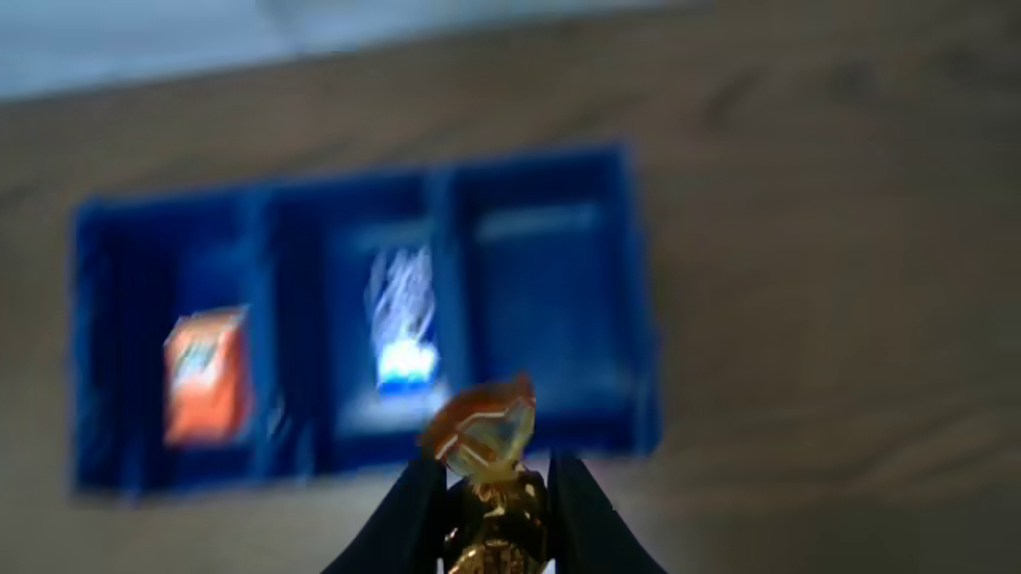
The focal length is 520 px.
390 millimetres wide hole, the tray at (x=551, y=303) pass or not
Yes
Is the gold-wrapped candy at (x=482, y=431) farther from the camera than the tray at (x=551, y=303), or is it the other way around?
It's the tray.
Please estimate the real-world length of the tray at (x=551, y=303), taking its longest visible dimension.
11.3 inches.
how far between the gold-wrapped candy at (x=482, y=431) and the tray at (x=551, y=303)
Close to 10.2 inches.
